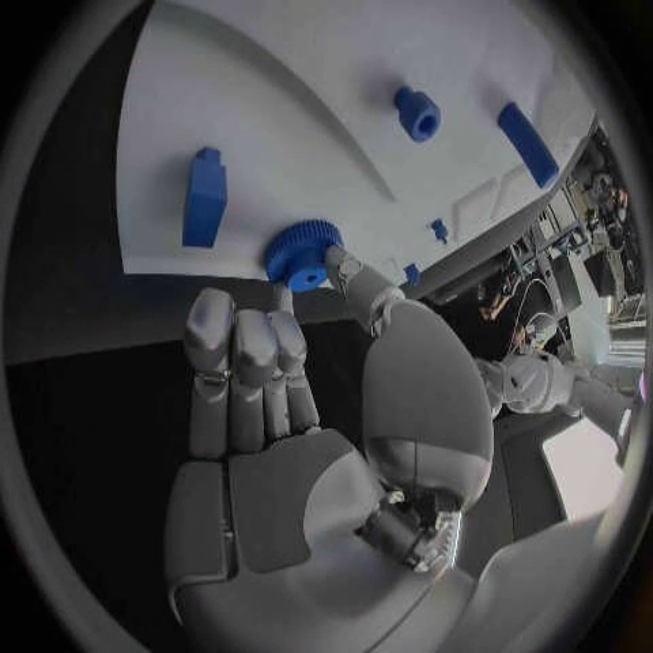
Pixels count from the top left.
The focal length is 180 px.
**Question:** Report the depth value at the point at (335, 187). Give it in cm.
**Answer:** 9.3

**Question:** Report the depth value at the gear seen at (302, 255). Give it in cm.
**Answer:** 11.8

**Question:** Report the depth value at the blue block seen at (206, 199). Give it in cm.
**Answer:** 4.4

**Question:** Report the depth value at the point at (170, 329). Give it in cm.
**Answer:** 16.6

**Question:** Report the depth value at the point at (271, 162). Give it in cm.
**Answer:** 6.8

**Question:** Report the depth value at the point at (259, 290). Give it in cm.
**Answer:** 17.3

